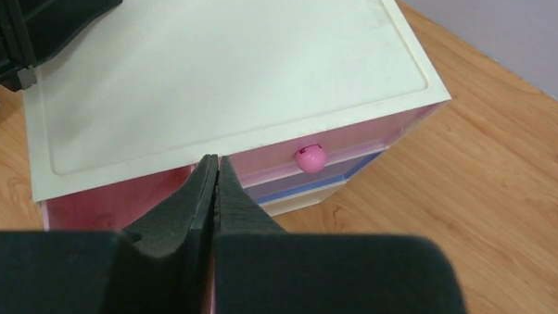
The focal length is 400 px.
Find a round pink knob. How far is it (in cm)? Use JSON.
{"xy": [310, 157], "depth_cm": 24.2}
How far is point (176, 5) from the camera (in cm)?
23.9
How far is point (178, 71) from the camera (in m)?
0.219
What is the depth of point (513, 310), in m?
0.413
